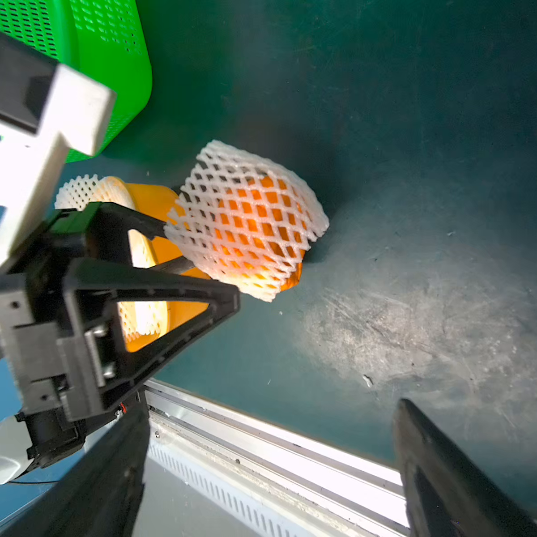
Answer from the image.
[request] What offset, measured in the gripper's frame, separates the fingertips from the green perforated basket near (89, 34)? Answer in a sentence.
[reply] Along the gripper's own axes, the green perforated basket near (89, 34) is offset from the fingertips by 6.2 inches left, 5.1 inches up and 9.9 inches forward.
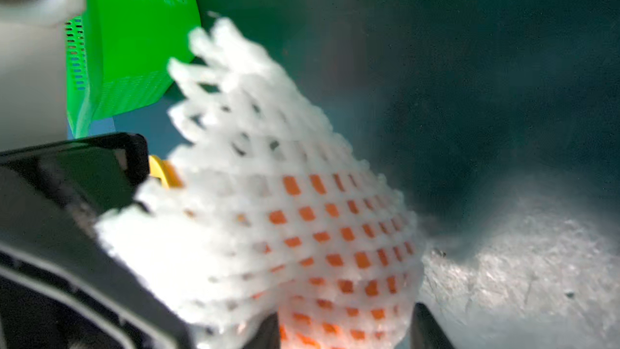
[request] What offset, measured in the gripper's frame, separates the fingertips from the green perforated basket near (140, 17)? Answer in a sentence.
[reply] Along the gripper's own axes, the green perforated basket near (140, 17) is offset from the fingertips by 6.4 inches left, 2.1 inches up and 8.4 inches forward.
